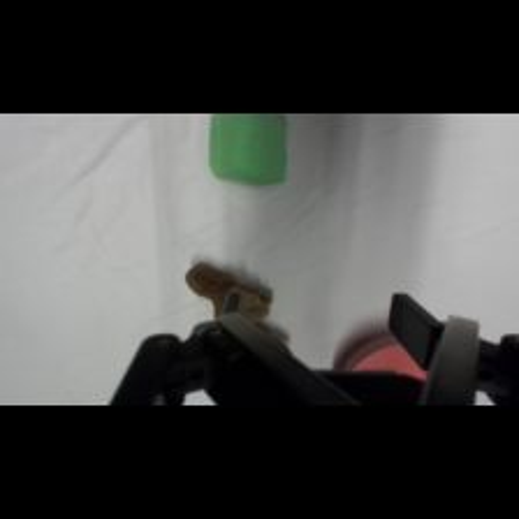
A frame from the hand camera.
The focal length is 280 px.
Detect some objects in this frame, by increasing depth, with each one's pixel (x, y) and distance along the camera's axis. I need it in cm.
- green block: [244, 147]; 34.0 cm
- brown toy: [207, 281]; 39.2 cm

